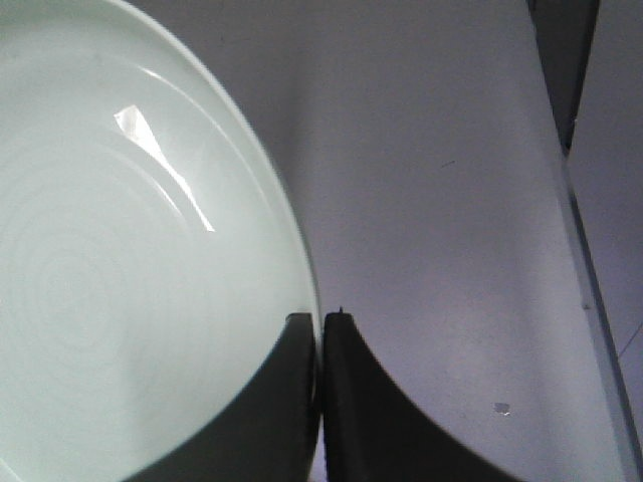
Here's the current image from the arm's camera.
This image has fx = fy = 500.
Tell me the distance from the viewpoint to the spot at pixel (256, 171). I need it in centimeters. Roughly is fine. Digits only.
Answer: 14
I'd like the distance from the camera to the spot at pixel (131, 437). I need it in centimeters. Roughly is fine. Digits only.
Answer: 16
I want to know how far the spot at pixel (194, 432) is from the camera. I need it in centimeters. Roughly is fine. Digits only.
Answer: 15
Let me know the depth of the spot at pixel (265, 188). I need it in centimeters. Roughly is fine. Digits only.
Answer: 14
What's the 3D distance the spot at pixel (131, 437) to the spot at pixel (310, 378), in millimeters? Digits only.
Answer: 98
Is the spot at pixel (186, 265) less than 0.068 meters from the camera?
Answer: Nope
